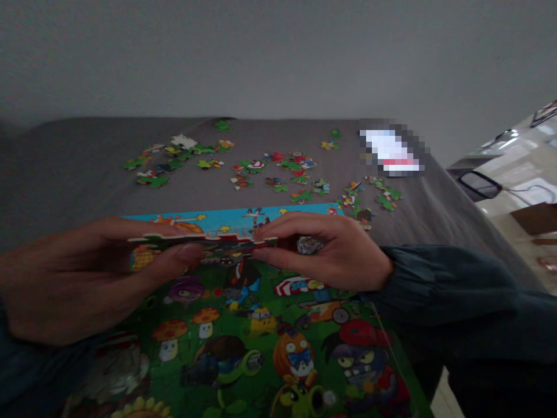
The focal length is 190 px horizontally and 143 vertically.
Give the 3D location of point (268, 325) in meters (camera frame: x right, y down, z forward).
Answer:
(-0.009, 0.157, 0.187)

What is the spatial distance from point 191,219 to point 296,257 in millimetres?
166

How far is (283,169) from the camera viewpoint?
0.31m

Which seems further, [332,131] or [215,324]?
[332,131]

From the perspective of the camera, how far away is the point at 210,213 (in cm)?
25.6

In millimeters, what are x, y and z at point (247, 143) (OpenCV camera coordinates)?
(-54, -153, 334)

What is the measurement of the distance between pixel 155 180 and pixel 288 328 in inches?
11.54

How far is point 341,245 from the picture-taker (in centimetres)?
13.9

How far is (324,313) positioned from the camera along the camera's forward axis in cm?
19.6

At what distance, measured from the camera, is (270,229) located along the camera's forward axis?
154 millimetres

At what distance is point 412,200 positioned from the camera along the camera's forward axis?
30.4 cm

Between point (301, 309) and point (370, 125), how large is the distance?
1.588 ft

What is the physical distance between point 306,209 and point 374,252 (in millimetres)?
142

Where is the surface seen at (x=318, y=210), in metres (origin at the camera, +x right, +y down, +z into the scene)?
(0.061, 0.003, 0.274)

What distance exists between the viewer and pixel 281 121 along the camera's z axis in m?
0.38

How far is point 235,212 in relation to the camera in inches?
10.23

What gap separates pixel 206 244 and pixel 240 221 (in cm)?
13.2

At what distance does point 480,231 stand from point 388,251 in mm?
252

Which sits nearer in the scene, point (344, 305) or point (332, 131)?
point (344, 305)

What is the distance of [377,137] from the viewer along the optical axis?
39.1cm
